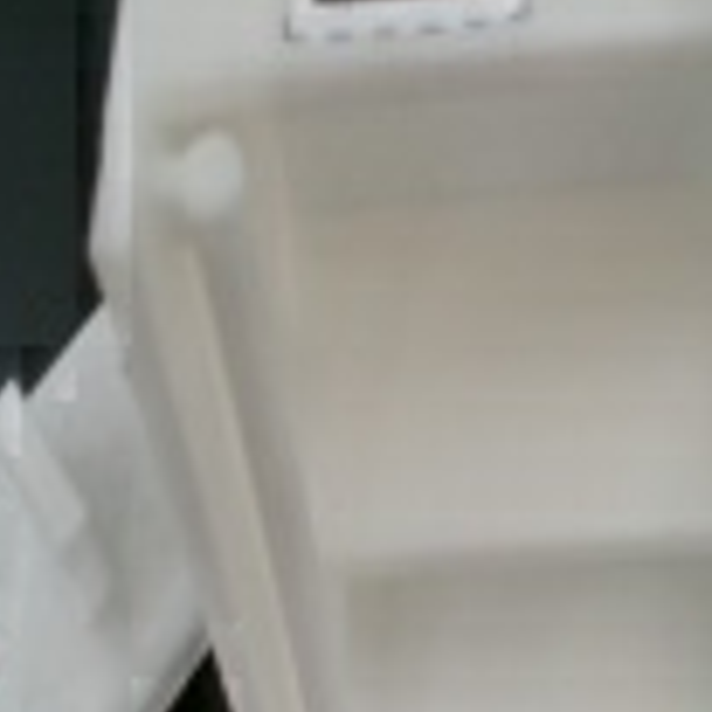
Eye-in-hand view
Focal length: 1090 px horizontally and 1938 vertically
**Question:** Please report the distance between the lens and the large white plastic cabinet box at 591,501. (in m) No need to be exact. Digits only.
**Answer:** 0.16

**Question:** Along the viewing direction, how far away is pixel 114,418 in m? No need to be exact. Digits only.
**Answer:** 0.26

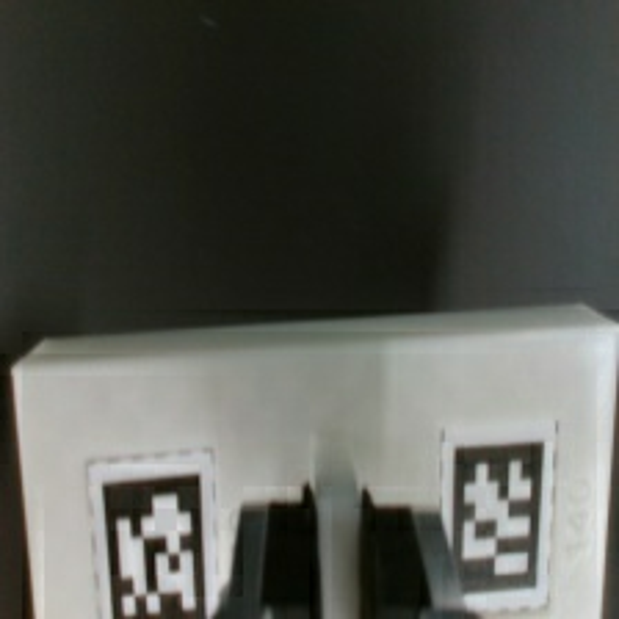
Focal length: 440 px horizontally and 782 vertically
**Question:** Please report the distance between the lens and pixel 548,106. (in m) No need to be exact. Digits only.
**Answer:** 0.14

**Question:** Along the viewing direction, how far away is pixel 236,75 in m? No need to be exact. Digits only.
**Answer:** 0.14

